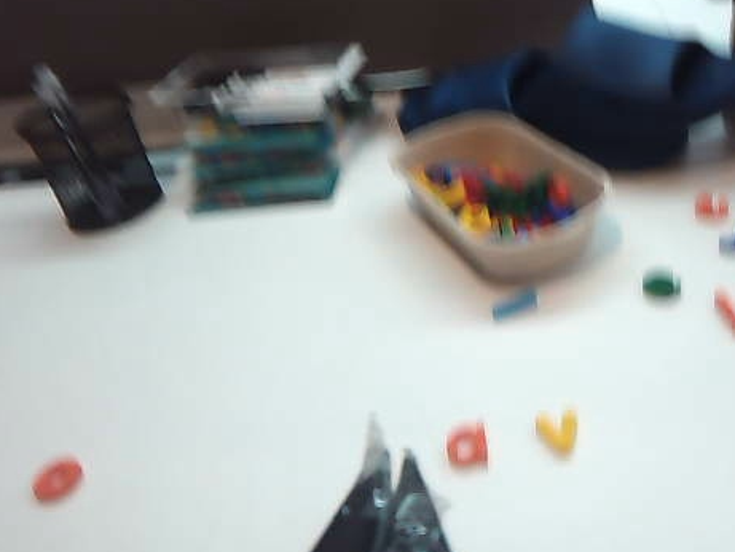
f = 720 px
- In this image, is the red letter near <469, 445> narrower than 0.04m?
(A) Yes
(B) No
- A
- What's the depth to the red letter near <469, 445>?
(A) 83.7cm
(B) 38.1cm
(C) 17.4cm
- B
